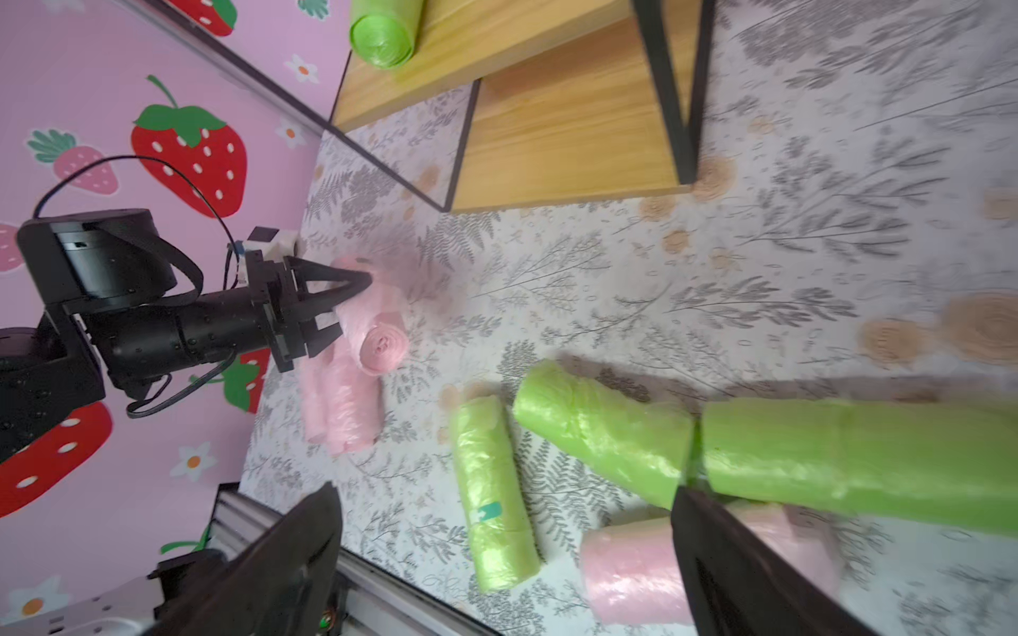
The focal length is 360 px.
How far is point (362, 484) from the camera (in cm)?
44.6
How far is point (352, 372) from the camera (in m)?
0.439
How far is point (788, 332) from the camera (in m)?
0.246
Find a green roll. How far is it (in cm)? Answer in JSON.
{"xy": [631, 438], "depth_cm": 23.9}
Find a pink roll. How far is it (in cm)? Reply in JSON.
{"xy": [369, 314], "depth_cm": 33.4}
